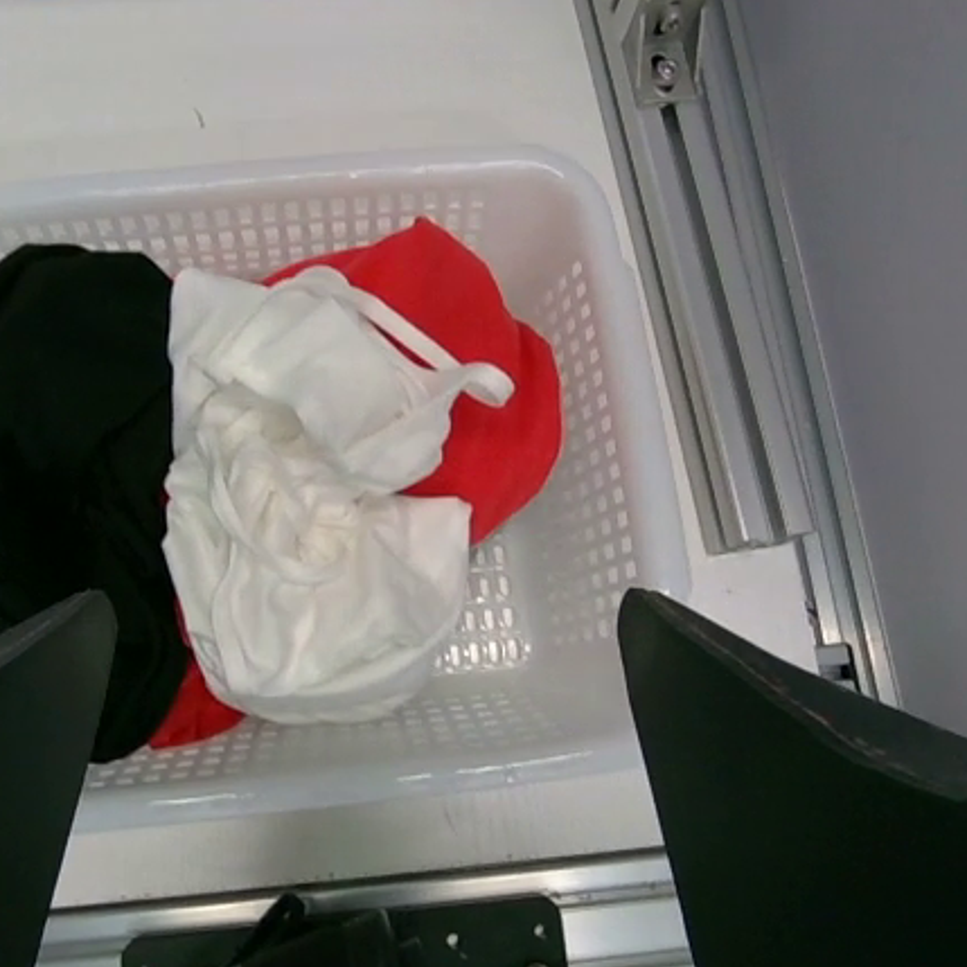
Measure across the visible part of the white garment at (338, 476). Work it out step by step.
Physical span ≈ 17.3 cm
Edge pixels: (333, 719), (343, 277)
Span in pixels = √((343 − 333)² + (719 − 277)²) = 442 px
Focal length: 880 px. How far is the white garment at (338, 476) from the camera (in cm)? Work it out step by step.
Depth = focal length × physical span ÷ span in pixels = 880 × 17.3 ÷ 442 = 34.4 cm
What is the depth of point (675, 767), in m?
0.123
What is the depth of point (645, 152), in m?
0.470
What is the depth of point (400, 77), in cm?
51.7
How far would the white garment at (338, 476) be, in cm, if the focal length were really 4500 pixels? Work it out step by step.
Depth = focal length × physical span ÷ span in pixels = 4500 × 17.3 ÷ 442 = 176.1 cm
